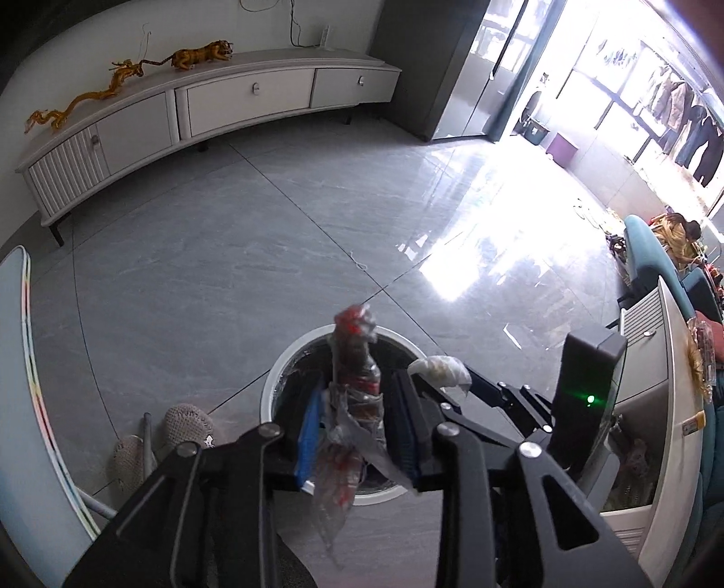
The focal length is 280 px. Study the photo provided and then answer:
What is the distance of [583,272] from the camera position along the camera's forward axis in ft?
3.84

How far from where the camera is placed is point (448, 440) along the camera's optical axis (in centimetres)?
7.0

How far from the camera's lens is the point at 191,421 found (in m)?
0.43

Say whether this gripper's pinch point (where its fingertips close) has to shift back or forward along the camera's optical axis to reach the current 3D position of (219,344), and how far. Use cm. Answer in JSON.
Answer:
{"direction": "forward", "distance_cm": 45.5}

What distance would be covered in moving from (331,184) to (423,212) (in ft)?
1.21

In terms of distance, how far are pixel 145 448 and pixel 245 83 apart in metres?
1.19

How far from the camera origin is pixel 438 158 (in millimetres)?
1322

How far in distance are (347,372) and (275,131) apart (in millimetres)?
1395

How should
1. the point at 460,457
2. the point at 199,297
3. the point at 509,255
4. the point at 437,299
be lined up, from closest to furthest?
the point at 460,457 → the point at 199,297 → the point at 437,299 → the point at 509,255

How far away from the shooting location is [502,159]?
5.422 feet

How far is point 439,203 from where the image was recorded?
1073mm

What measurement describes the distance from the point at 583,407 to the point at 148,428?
680mm

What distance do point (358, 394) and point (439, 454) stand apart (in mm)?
49

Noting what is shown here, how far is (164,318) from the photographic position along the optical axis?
1.889ft

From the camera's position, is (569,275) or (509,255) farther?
(569,275)

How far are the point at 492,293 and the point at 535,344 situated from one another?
0.791 feet

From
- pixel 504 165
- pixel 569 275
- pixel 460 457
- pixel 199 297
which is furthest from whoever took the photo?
pixel 504 165

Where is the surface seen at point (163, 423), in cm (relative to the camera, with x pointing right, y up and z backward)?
(-39.7, -24.2, -42.6)

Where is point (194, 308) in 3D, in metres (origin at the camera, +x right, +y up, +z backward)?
(-0.411, -0.010, -0.613)

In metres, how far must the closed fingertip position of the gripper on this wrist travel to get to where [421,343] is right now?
0.61

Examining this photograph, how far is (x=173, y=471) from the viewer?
54mm

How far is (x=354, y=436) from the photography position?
0.11 m

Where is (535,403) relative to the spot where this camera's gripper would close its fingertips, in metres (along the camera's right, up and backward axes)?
(0.144, -0.046, -0.052)

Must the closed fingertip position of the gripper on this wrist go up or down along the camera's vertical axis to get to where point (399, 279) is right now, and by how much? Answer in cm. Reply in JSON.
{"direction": "up", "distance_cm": 10.9}

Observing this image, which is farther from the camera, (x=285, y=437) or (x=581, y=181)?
(x=581, y=181)

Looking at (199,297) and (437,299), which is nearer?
(199,297)

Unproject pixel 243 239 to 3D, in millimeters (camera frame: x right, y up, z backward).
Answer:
(-338, 192, -754)
